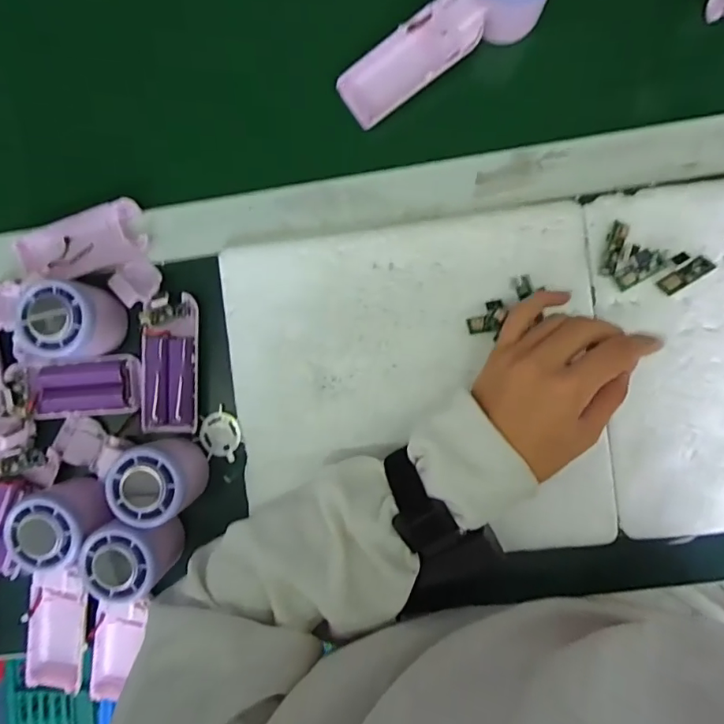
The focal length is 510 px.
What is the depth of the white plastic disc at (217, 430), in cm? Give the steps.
Edge pixels: (221, 404), (221, 457)
True span ≈ 4.2 cm
Span in the image = 457 − 404 = 53 px
Distance = focal length × true span ÷ span in the image = 510 × 4.2 ÷ 53 = 40.4 cm
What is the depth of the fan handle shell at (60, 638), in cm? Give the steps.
Edge pixels: (61, 568), (52, 688)
True span ≈ 9.3 cm
Span in the image = √((61 − 52)² + (688 − 568)²) = 120 px
Distance = focal length × true span ÷ span in the image = 510 × 9.3 ÷ 120 = 39.5 cm
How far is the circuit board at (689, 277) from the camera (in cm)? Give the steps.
Edge pixels: (661, 290), (710, 260)
True span ≈ 4.1 cm
Span in the image = √((710 − 661)² + (290 − 260)²) = 57 px
Distance = focal length × true span ÷ span in the image = 510 × 4.1 ÷ 57 = 36.7 cm
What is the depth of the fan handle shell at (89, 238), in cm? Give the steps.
Edge pixels: (19, 264), (143, 223)
True span ≈ 10.1 cm
Span in the image = √((143 − 19)² + (264 − 223)²) = 131 px
Distance = focal length × true span ÷ span in the image = 510 × 10.1 ÷ 131 = 39.3 cm
